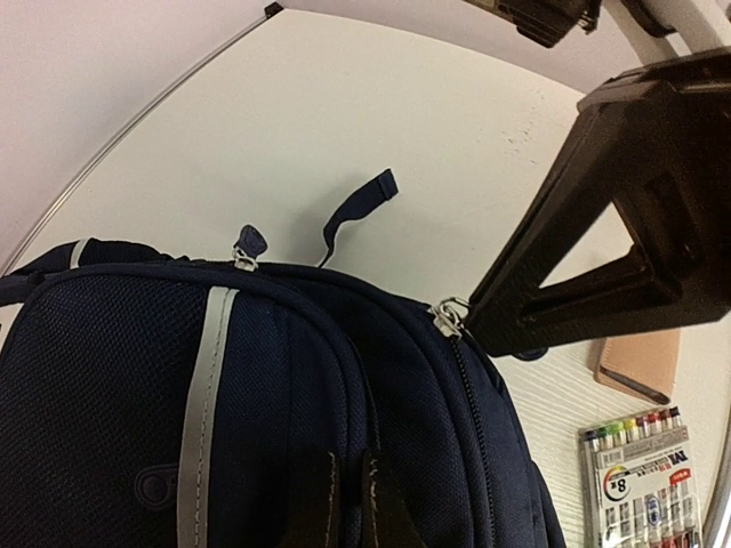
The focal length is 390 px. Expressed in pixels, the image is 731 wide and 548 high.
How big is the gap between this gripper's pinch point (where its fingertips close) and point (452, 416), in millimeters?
31

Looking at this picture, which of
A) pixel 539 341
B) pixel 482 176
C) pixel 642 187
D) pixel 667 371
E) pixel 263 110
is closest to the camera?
pixel 642 187

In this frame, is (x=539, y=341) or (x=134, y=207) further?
(x=134, y=207)

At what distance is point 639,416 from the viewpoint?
0.740 ft

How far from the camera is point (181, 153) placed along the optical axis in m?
0.373

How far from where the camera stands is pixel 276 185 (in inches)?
13.49

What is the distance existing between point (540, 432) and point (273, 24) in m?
0.610

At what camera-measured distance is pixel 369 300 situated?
0.125 m

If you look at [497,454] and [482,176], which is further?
[482,176]

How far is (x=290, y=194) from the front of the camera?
1.105ft

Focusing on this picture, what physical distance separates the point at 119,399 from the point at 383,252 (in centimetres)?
23.1

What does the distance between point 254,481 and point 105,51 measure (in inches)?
19.79

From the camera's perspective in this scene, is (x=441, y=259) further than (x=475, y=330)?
Yes

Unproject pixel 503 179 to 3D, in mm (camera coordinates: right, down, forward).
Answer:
(137, -81, 338)

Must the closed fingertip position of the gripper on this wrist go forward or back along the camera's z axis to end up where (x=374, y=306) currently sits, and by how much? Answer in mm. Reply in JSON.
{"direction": "forward", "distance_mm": 30}

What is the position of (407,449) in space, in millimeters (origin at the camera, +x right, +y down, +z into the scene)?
(14, 51, 100)

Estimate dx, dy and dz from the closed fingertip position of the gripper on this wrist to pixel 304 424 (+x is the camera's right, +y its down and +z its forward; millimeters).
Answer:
(-14, -9, 7)

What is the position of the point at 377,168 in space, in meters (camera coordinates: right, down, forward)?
(0.020, -0.090, 0.347)

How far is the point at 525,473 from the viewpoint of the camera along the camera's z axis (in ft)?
0.348

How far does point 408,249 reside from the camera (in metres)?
0.306

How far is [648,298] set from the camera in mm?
86

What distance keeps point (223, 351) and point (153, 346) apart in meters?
0.025

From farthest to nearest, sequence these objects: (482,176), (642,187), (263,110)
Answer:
(263,110) > (482,176) > (642,187)

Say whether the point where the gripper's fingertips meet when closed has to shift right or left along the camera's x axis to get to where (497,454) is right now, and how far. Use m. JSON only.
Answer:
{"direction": "right", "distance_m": 0.042}

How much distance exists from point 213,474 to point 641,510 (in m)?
0.282

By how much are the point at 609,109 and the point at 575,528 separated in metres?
0.264

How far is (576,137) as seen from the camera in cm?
9.5
